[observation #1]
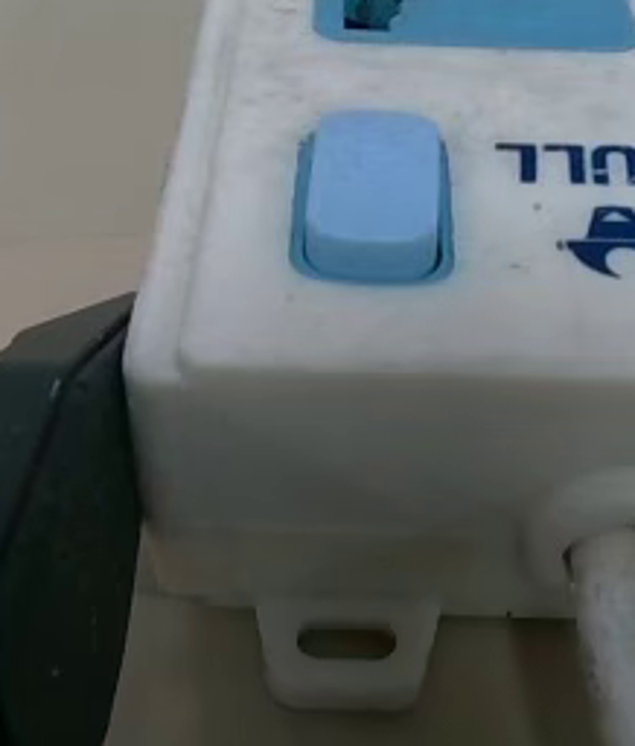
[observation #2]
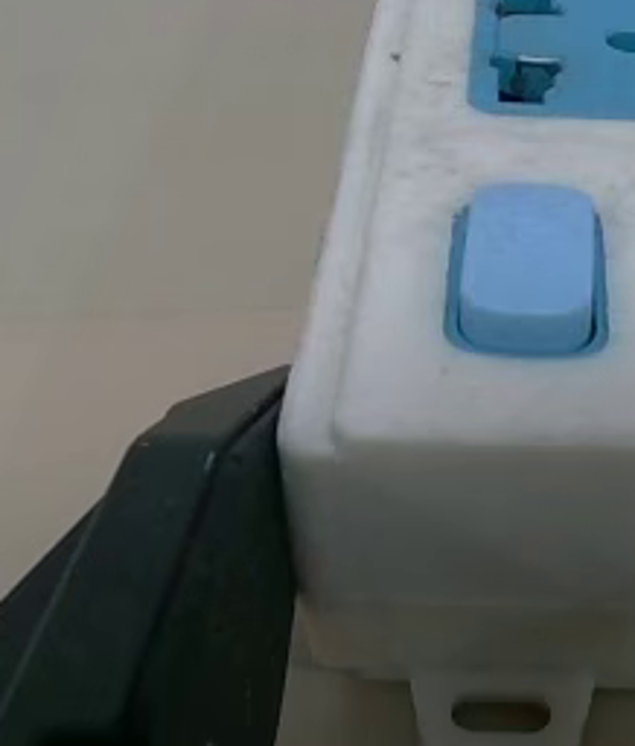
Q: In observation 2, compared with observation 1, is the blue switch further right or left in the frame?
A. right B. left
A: A. right
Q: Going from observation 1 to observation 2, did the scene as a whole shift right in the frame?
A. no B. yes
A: B. yes
